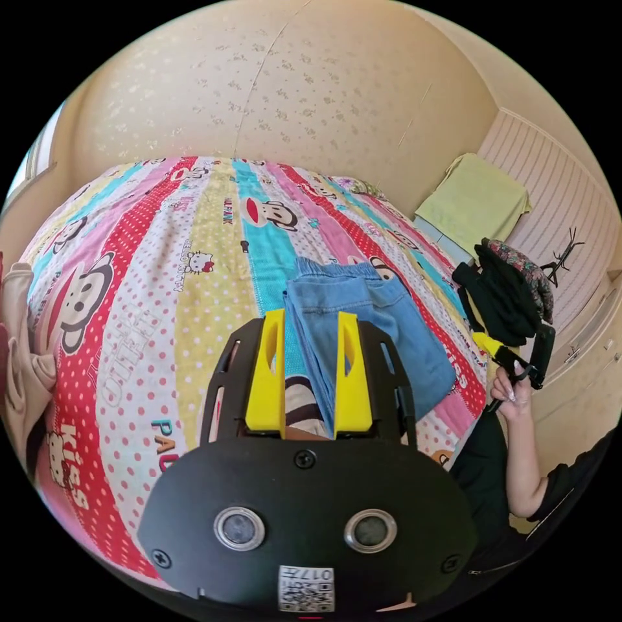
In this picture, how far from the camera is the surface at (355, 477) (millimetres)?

41

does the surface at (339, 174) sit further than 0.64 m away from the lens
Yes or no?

yes

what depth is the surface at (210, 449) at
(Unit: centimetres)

4.5

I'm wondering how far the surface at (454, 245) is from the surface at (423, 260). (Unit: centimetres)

174.0

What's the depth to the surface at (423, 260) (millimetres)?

838

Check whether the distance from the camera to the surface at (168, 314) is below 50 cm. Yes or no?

yes

